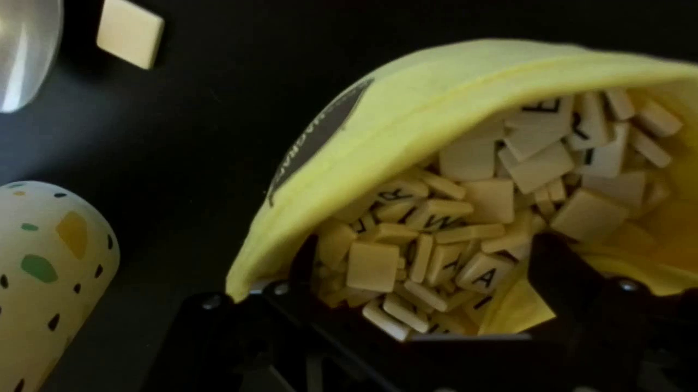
Input: From the camera, how far is the bowl near [23, 47] (centimetres)?
Output: About 12.5 cm.
Input: The spot at pixel [349, 55] — depth (centimetres)?
Output: About 14.2 cm.
Input: Estimate the camera's range to the spot at pixel [180, 46]. (in centimetres)
Output: Depth: 14.2 cm.
Input: Which is the far one, the spot at pixel [95, 103] or the spot at pixel [621, 115]?
Output: The spot at pixel [95, 103] lies farther out.
